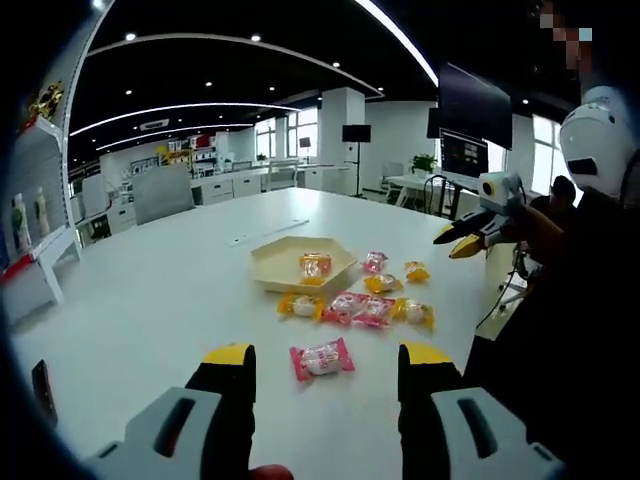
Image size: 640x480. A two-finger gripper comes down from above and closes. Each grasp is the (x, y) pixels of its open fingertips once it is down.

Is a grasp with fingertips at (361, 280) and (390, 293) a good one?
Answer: Yes

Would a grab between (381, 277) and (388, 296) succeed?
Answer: Yes

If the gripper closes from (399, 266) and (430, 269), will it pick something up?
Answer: Yes

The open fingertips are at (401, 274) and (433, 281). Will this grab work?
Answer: Yes

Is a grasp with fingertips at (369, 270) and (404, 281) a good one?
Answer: No

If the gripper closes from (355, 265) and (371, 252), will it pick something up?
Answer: No

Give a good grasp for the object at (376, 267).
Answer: [[356, 259], [392, 269]]

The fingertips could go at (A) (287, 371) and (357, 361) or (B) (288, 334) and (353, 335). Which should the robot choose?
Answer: A

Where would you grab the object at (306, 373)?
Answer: [[284, 360], [357, 362]]

